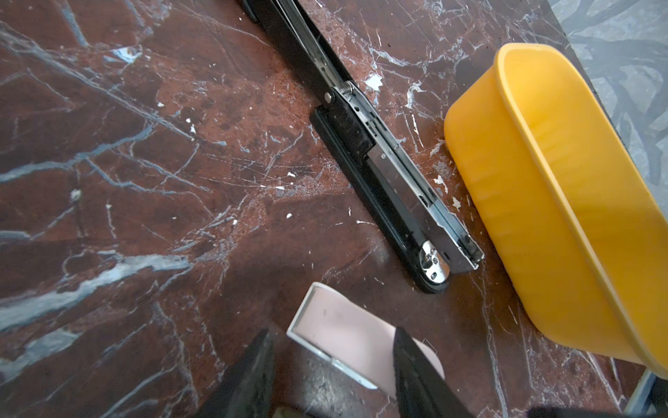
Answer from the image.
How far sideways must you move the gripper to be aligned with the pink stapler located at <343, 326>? 0.6 cm right
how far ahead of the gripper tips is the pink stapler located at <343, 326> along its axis 1.3 cm
